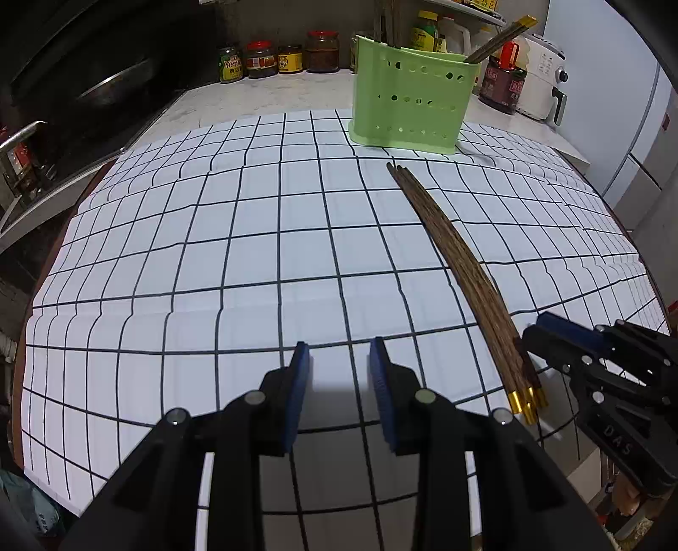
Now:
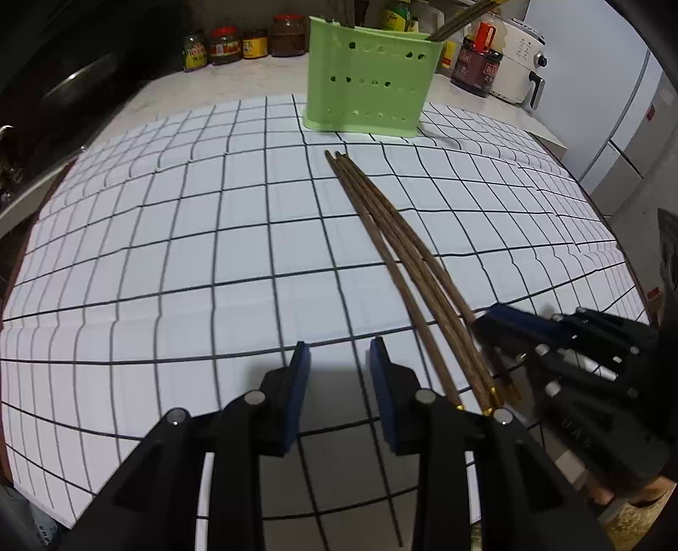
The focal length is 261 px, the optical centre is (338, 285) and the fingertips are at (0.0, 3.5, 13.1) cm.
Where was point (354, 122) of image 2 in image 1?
[399, 139]
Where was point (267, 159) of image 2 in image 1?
[321, 169]
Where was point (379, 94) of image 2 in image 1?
[422, 112]
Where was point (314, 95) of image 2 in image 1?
[361, 111]
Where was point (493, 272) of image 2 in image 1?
[530, 279]
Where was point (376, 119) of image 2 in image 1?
[419, 136]
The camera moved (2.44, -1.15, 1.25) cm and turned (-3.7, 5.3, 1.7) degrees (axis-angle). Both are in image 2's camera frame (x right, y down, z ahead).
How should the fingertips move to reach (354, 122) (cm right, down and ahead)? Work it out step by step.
In image 1: (399, 139)
Lens distortion: too large to triangulate
Depth by eye ≈ 25.5 cm
Right of the camera ≈ 1.8 cm
Down from the camera ≈ -18.5 cm
Offset = (right, down, depth) − fingertips = (1.8, -18.5, 25.5) − (0.0, 3.5, 13.1) = (1.8, -22.0, 12.4) cm
Between the fingers? no
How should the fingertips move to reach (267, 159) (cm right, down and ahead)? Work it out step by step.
In image 1: (321, 169)
Lens distortion: too large to triangulate
Depth by eye ≈ 22.0 cm
Right of the camera ≈ -6.7 cm
Down from the camera ≈ -11.9 cm
Offset = (right, down, depth) − fingertips = (-6.7, -11.9, 22.0) − (0.0, 3.5, 13.1) = (-6.7, -15.4, 8.9) cm
Between the fingers? no
